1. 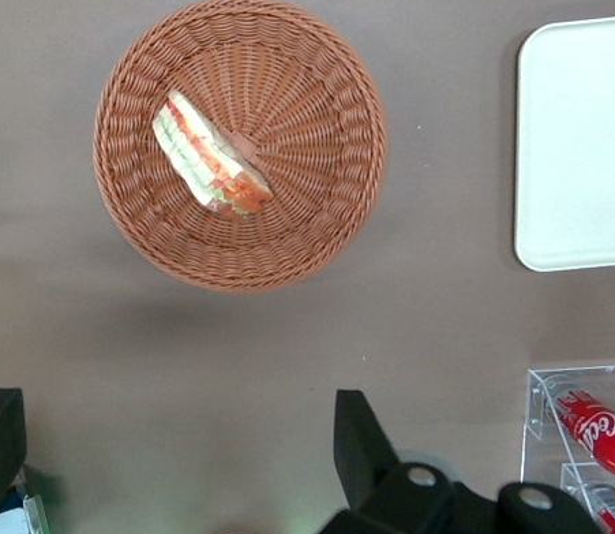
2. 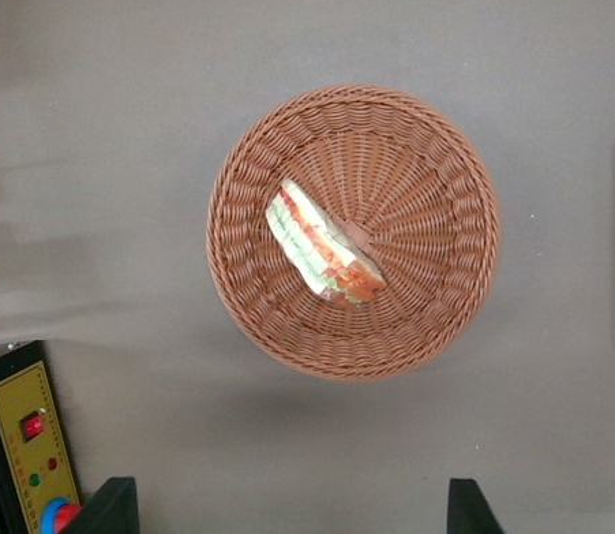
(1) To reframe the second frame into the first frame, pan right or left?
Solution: Right.
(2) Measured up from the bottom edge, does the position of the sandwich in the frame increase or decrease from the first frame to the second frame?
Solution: Decrease.
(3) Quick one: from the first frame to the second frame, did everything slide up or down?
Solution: Down.
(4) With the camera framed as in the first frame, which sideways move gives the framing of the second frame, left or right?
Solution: Left.
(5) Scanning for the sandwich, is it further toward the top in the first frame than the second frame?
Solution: Yes.
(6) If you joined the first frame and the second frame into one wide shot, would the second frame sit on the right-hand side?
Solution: No.
